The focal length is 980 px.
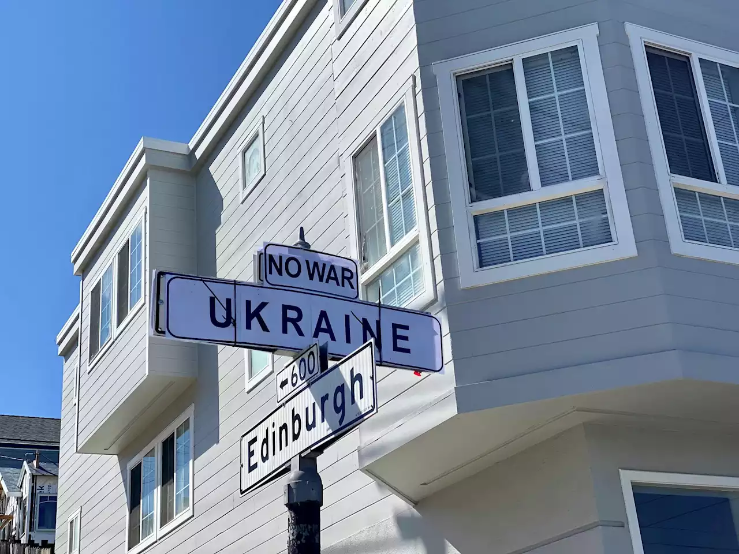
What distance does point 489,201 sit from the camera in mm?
8203

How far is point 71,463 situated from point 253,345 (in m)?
16.0

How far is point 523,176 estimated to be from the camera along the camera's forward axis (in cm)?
824

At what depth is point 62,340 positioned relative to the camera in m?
21.4

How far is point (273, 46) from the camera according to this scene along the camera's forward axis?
1312 cm

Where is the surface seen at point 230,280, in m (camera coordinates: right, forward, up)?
(-0.75, 5.29, -0.02)

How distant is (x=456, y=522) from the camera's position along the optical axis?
8.53 metres

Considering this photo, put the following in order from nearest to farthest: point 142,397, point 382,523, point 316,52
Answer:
point 382,523 < point 316,52 < point 142,397

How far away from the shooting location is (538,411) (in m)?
7.55

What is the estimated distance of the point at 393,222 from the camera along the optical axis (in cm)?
895

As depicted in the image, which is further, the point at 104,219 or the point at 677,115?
the point at 104,219

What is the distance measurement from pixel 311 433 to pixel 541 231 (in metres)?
3.58

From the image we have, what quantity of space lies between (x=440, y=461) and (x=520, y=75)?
3.38 meters

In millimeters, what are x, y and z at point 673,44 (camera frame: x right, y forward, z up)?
(2648, 8570, 2030)

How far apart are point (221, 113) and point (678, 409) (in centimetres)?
883

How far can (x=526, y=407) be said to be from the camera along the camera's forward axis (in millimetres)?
7438

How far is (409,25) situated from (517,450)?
12.9 ft

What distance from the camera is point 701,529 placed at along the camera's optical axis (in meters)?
7.78

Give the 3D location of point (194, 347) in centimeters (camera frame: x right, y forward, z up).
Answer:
(-255, 1429, -102)

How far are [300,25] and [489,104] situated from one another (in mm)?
4865

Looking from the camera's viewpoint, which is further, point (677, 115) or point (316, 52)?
point (316, 52)

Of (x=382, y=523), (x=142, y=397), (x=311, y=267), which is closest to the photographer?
(x=311, y=267)

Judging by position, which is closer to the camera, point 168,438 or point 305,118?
point 305,118
